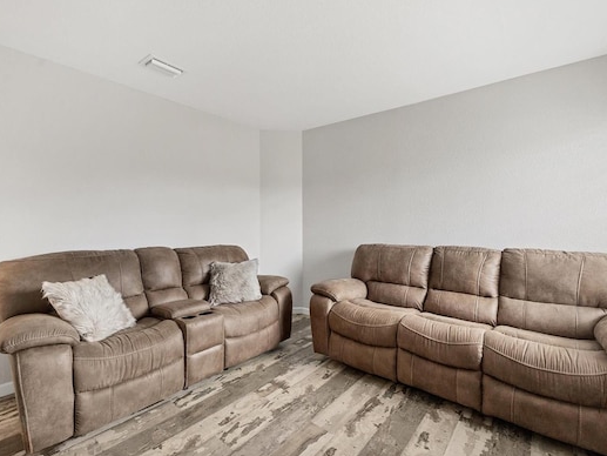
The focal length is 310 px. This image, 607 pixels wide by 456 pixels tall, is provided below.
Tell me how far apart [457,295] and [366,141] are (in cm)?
202

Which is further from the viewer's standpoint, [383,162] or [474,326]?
[383,162]

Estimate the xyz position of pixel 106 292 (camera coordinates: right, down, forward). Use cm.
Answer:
(-142, 46, 227)

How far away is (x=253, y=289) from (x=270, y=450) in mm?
1450

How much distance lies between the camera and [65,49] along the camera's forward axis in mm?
2395

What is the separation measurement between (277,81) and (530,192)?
2453 millimetres

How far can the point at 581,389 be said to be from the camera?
1497 mm

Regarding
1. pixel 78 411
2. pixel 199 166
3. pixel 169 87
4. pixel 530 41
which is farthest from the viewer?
pixel 199 166

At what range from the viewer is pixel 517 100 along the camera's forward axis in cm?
265

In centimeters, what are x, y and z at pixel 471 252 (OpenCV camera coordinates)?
(147, 21, 260)

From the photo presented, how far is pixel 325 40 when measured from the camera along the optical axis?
2.18 m

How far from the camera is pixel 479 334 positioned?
1.90 meters

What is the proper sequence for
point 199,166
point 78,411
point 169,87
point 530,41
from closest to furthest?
1. point 78,411
2. point 530,41
3. point 169,87
4. point 199,166

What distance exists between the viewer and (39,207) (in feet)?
8.28

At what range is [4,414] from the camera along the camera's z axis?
206cm

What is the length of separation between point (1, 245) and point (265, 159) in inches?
110

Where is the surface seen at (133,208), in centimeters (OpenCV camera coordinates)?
(-166, -19, 307)

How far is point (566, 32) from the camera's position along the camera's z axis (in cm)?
201

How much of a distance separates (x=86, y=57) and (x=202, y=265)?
195 centimetres

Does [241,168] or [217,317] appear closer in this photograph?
[217,317]

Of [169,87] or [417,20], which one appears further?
[169,87]

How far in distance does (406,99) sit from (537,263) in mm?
1971

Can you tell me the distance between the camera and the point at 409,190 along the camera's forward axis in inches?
129
